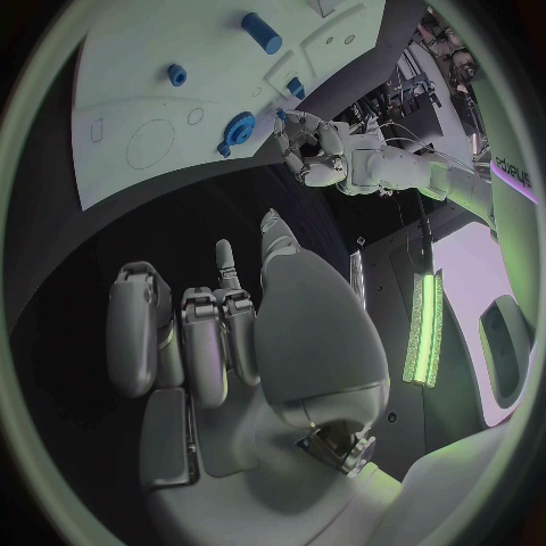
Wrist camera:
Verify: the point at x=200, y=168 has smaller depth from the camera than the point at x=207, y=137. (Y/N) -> N
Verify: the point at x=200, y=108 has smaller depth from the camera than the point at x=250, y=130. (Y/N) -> Y
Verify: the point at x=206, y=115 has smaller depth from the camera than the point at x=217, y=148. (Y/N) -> Y
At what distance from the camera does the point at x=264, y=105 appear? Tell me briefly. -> Roughly 208 mm.
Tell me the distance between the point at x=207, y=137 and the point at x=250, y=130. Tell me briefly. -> About 79 mm.
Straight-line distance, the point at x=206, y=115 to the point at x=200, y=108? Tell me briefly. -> Close to 17 mm.
